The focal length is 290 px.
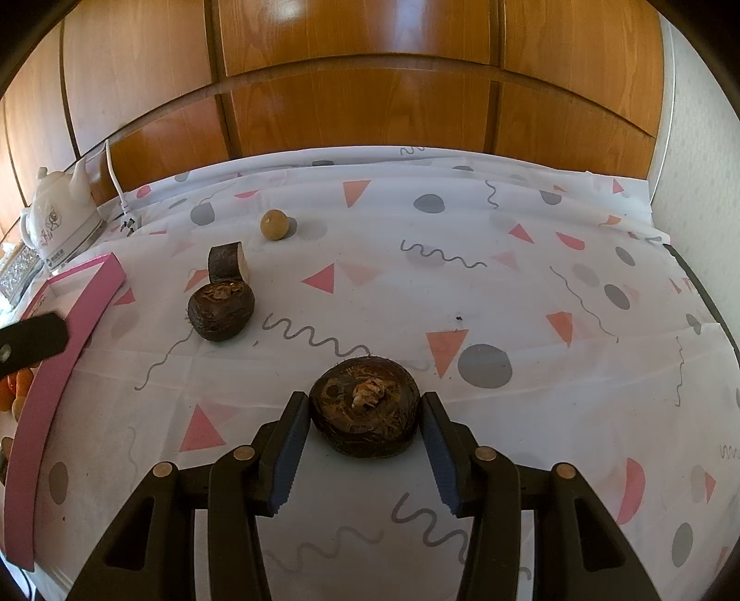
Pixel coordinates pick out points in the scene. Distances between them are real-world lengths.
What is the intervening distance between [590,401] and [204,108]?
53.4cm

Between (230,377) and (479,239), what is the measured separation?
0.21 m

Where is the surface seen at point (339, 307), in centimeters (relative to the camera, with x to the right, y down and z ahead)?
(-1.5, -0.9, 17.3)

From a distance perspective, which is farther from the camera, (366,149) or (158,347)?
(366,149)

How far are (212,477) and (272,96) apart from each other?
423mm

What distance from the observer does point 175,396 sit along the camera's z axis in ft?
0.42

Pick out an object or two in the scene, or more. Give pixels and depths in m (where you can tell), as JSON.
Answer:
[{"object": "white wall", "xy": [694, 162]}, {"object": "dark brown round fruit", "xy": [366, 419], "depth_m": 0.100}]

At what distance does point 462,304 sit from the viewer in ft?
0.56

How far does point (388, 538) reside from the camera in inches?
3.40

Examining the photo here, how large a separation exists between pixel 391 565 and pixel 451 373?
0.10 m

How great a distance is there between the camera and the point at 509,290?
0.18 metres

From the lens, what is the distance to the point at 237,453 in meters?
0.07

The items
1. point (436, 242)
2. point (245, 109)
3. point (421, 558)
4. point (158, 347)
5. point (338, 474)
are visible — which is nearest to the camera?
point (421, 558)

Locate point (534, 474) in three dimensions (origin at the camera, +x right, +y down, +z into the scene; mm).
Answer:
(52, 47, 67)

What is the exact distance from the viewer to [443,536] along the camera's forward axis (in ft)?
0.28

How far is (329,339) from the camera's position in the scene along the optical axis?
0.16 metres

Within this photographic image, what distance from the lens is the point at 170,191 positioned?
13.02 inches

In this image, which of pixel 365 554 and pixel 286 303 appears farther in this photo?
pixel 286 303
